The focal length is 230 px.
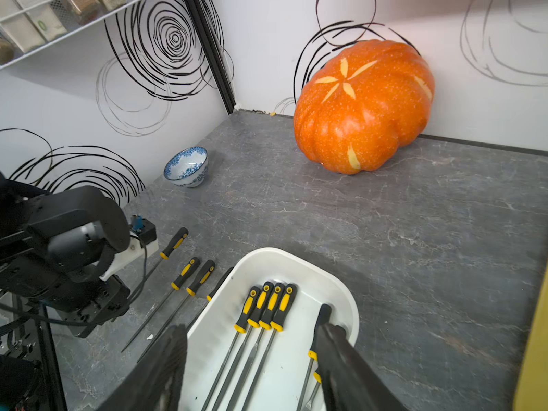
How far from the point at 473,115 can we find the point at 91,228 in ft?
1.989

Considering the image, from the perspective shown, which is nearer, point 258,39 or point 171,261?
point 171,261

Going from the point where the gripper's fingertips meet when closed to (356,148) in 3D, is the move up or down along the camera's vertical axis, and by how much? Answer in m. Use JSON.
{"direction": "up", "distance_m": 0.135}

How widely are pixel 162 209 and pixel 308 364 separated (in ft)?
1.463

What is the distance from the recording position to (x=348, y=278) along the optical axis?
0.341 m

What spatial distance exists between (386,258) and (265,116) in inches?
20.40

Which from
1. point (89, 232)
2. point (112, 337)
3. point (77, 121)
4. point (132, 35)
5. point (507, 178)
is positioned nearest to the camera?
point (89, 232)

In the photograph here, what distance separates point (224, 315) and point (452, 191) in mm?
393

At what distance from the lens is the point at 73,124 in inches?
20.06

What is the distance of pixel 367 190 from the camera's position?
0.433 m

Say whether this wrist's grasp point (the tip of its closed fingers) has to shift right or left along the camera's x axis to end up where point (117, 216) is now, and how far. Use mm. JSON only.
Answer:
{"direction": "left", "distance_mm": 159}

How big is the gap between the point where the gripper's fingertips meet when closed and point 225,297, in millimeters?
230

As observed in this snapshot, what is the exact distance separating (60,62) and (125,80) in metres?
0.133

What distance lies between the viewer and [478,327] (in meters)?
0.277

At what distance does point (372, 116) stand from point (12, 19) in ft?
1.975

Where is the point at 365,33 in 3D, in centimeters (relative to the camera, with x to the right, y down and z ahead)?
(17.7, -31.4, 46.9)

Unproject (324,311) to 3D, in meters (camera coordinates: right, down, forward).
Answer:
(0.063, 0.126, 0.300)

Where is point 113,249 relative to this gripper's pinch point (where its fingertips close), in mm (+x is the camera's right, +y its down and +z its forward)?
(-150, -10, 116)

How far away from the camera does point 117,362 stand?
1.096 feet

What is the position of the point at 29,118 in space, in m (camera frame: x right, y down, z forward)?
(-0.536, -0.178, 0.448)

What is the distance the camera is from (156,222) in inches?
20.53

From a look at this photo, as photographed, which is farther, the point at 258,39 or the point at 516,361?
the point at 258,39

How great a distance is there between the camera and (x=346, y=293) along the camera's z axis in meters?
0.262

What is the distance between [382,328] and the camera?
29.4 cm

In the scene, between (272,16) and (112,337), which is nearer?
(112,337)

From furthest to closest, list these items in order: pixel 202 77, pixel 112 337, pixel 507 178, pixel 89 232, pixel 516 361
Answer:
pixel 202 77
pixel 507 178
pixel 112 337
pixel 516 361
pixel 89 232

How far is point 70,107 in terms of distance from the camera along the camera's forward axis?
49.7 cm
